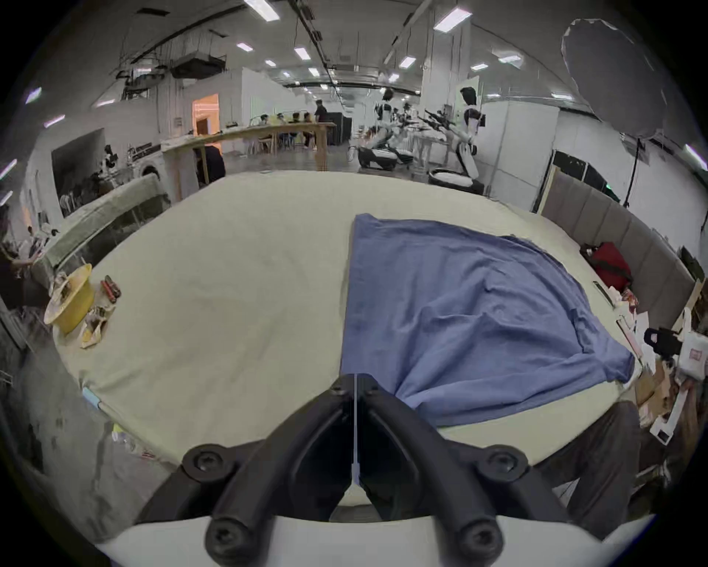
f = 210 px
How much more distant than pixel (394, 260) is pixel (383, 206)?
Around 24.0 centimeters
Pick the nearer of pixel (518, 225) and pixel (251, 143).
Pixel (518, 225)
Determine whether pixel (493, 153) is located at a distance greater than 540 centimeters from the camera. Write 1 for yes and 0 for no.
0
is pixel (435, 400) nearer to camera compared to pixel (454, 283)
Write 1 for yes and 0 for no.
1
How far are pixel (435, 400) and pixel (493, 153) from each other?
Around 394.2 centimeters
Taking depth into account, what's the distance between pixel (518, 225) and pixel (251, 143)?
Around 693.0 centimeters
